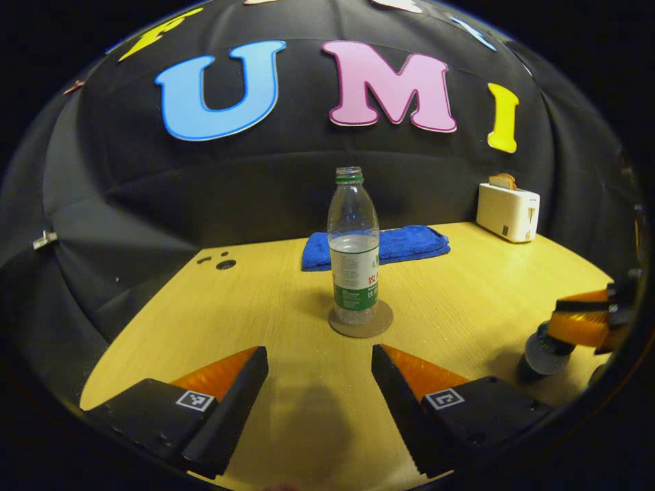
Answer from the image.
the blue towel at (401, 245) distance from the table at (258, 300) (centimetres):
34.1
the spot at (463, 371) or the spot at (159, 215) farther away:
spot at (159, 215)
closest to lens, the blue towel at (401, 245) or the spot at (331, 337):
spot at (331, 337)
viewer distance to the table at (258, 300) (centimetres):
36.5
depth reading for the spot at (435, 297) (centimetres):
32.7
